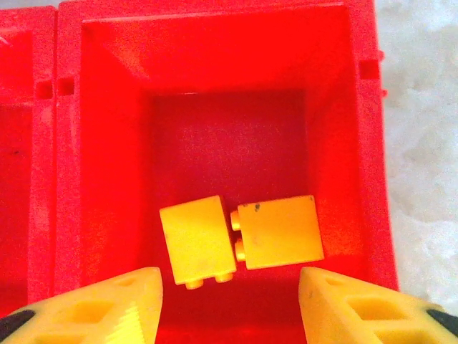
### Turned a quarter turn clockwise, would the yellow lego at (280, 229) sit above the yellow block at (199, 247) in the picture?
no

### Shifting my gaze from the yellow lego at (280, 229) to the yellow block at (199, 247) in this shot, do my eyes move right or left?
left

